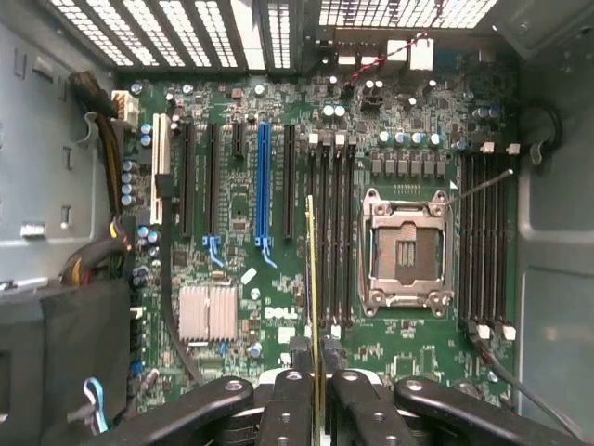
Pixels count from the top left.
Between the spot at pixel <47, 164> and the spot at pixel <461, 36>, the nearer to the camera turns out to be the spot at pixel <47, 164>.
A string stretched from the spot at pixel <461, 36> to the spot at pixel <47, 164> would measure 29.5 cm.
A straight line from the spot at pixel <313, 145> to the spot at pixel <336, 328> would be 14.1 cm long.
The spot at pixel <465, 371> and the spot at pixel <225, 324> sit about 19.9 cm from each other.
The front-to-back separation from the spot at pixel <90, 93> back to the spot at pixel <465, 371> is 6.7 cm.
